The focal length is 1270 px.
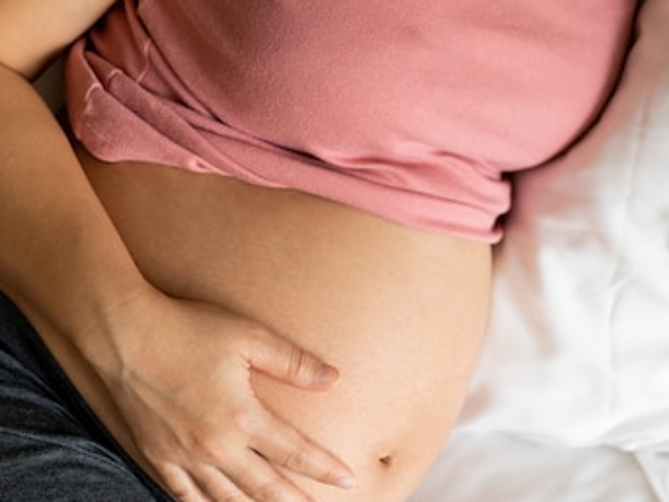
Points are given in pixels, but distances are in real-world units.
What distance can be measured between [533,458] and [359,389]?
228 millimetres

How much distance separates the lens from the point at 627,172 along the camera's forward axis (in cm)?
108

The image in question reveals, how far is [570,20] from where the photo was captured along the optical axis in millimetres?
1089

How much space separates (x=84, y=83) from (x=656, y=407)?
0.57 meters

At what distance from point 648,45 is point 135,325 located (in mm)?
508

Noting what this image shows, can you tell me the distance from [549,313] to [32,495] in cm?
46

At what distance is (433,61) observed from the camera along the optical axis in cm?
104

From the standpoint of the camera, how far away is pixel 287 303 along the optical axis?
1.02 m

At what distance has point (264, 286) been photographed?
40.4 inches

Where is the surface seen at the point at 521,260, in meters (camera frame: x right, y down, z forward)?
(0.17, 0.01, 1.14)

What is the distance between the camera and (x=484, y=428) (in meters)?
1.17

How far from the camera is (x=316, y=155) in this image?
105 cm

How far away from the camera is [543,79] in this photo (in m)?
1.08

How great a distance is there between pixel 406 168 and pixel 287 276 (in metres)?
0.14

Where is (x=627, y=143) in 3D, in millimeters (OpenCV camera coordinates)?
(251, -92, 1083)

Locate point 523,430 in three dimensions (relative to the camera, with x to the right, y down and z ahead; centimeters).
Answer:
(17, 16, 116)

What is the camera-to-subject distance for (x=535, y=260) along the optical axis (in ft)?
3.70

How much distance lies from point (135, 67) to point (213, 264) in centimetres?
19
